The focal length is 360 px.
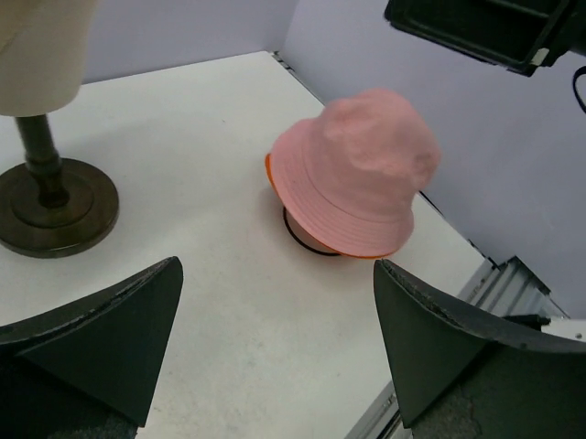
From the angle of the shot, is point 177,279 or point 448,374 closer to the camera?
point 448,374

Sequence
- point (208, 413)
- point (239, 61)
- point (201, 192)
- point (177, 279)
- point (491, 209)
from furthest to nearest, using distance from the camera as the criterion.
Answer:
point (239, 61), point (491, 209), point (201, 192), point (208, 413), point (177, 279)

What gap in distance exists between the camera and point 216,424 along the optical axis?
406 millimetres

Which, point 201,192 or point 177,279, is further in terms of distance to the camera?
point 201,192

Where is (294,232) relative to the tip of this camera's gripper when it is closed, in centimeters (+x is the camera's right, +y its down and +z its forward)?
(1.0, -0.2, 44.6)

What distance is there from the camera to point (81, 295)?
17.16 inches

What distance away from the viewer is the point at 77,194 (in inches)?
18.91

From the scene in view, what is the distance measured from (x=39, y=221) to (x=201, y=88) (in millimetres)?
416

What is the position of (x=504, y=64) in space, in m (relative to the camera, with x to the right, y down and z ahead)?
(0.112, -0.084, 0.187)

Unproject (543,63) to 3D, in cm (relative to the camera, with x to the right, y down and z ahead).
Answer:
(14.3, -9.1, 20.1)

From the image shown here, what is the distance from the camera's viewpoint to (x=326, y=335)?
0.51 m

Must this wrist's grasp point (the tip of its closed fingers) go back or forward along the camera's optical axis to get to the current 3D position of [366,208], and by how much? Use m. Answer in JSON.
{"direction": "forward", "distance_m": 0.307}

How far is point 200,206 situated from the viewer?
1.859 ft

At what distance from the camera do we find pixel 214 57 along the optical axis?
2.621 feet

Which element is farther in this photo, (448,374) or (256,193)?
(256,193)

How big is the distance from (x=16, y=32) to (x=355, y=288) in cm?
49.9

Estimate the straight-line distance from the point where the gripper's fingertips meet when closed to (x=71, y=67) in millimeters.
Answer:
287

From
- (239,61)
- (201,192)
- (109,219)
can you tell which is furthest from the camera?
(239,61)

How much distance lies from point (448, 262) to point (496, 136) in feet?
0.82

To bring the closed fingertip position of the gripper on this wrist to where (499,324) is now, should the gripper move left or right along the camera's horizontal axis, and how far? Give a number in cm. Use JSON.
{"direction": "right", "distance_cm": 5.3}

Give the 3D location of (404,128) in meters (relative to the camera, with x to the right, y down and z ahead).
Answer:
(0.132, -0.111, 0.419)

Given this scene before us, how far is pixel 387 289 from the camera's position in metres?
0.13

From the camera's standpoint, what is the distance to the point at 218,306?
19.06 inches

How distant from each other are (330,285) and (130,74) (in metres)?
0.55

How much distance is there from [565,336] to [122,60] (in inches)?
31.35

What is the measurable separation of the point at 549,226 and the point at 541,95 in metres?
0.24

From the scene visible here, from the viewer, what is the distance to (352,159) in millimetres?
414
